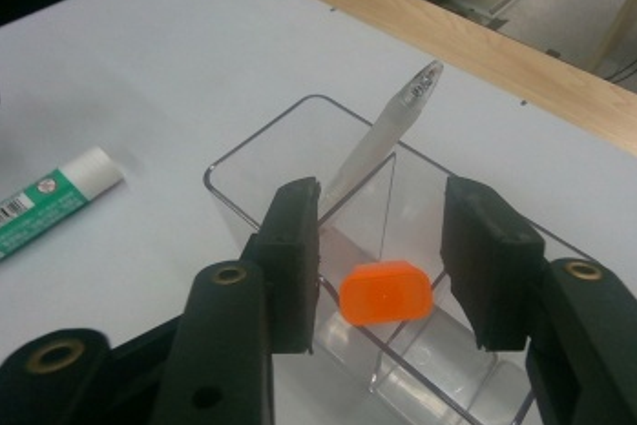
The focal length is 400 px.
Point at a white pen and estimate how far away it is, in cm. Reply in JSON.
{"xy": [398, 117], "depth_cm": 13.7}
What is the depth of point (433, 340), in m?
0.210
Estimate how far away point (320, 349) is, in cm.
20.7
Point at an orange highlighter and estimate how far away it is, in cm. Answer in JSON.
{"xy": [384, 289], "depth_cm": 10.2}
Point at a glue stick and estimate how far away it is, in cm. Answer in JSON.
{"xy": [0, 230], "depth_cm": 21.8}
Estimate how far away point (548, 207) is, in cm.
25.9
